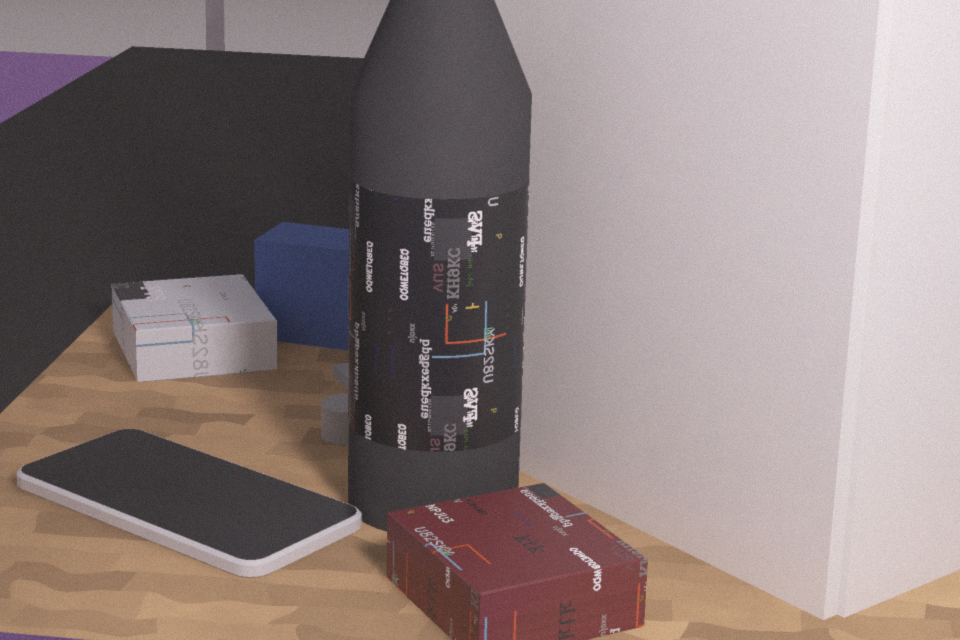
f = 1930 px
(1) Which would the camera see as farther away: the block at (x=305, y=283) or the box at (x=516, y=568)? Answer in JSON.
Solution: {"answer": "block"}
(2) I want to know how far the spot at (x=549, y=268) is from the camera. Measure in cm. Answer in JSON.
Solution: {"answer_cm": 85.7}
(3) does the phone at (x=191, y=502) exceed 100 cm in distance from the camera
Answer in JSON.
Solution: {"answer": false}
(4) what is distance of the spot at (x=341, y=321) to the camera
Measure in cm. Answer in JSON.
Solution: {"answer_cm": 104.9}
(5) Report the depth value at the spot at (x=427, y=71). Measure in cm. Answer in JSON.
Solution: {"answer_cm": 77.1}
(6) Nearer to camera: the spot at (x=954, y=634), or the spot at (x=175, y=415)? Answer in JSON.
Solution: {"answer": "spot at (x=954, y=634)"}
(7) In this picture, how far from the camera is the spot at (x=737, y=503)? Measure in cm. Answer in JSON.
Solution: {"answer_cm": 79.1}
(8) i need the depth for the spot at (x=944, y=110)
Measure in cm. Answer in JSON.
Solution: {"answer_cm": 72.2}
